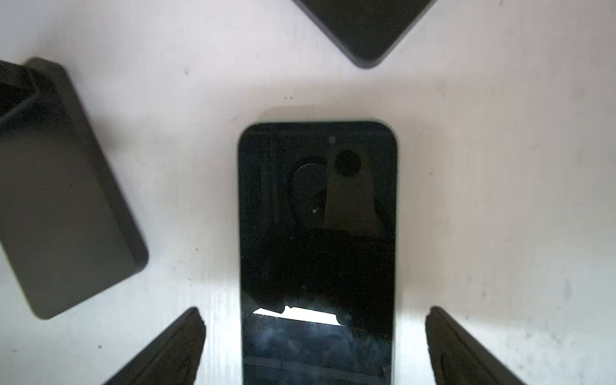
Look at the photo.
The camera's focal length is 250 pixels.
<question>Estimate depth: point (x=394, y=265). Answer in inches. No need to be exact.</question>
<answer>approximately 4 in</answer>
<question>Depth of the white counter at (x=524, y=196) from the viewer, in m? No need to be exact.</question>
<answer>approximately 0.10 m</answer>
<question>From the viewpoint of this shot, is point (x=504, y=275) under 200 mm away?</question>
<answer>yep</answer>
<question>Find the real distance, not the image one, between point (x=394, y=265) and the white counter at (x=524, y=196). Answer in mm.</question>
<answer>approximately 63 mm</answer>
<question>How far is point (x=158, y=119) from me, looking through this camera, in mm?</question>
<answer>approximately 126 mm</answer>
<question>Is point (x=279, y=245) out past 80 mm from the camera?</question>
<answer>yep</answer>
